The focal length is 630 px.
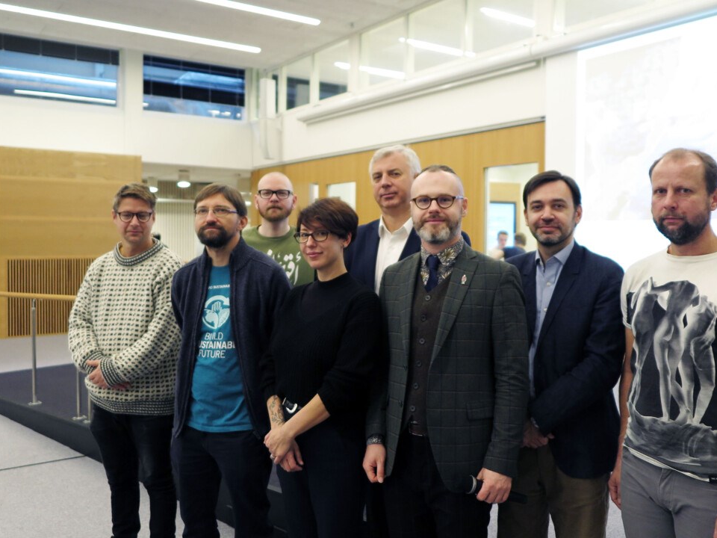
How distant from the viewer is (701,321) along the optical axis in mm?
1502

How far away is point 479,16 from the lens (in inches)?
310

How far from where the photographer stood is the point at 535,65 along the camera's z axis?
704 cm

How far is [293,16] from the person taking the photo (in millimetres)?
8841

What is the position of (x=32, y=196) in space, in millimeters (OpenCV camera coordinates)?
(-5091, -1127, 9975)

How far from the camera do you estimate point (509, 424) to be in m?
1.67

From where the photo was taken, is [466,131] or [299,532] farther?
[466,131]

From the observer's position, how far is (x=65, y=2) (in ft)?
27.6

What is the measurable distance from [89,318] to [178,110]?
9.69 meters

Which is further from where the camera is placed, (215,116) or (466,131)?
(215,116)

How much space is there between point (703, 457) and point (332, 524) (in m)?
1.02

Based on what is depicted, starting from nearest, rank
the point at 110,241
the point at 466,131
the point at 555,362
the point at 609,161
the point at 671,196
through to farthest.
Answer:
1. the point at 671,196
2. the point at 555,362
3. the point at 609,161
4. the point at 466,131
5. the point at 110,241

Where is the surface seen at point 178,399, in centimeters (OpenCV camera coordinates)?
(-64, 47, 226)

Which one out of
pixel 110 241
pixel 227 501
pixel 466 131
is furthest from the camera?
pixel 110 241

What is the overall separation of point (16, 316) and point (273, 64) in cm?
608

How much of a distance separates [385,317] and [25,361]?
695cm

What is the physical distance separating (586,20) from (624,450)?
6.05m

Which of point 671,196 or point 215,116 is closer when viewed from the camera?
point 671,196

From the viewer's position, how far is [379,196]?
2.38m

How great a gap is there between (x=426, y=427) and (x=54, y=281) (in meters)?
9.89

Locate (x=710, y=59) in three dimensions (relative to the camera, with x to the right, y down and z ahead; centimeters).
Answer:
(305, -181, 532)

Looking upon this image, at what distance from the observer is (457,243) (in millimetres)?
1814

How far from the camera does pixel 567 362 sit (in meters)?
1.81
